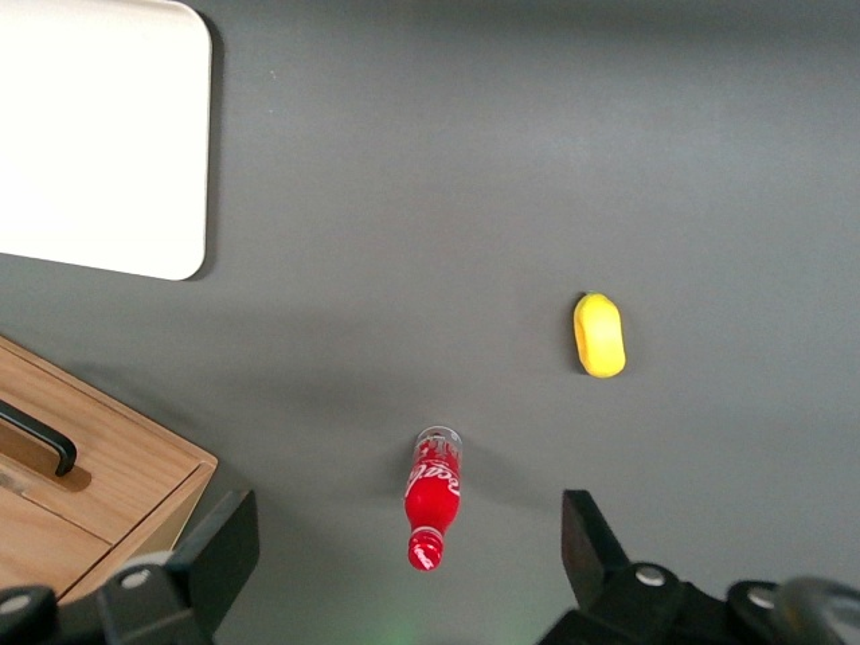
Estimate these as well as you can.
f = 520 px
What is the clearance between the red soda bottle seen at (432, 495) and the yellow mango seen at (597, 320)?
approximately 15.7 centimetres

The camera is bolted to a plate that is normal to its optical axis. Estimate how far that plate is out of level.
approximately 15°

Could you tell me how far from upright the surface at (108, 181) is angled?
approximately 90°

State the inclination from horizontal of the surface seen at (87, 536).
approximately 90°

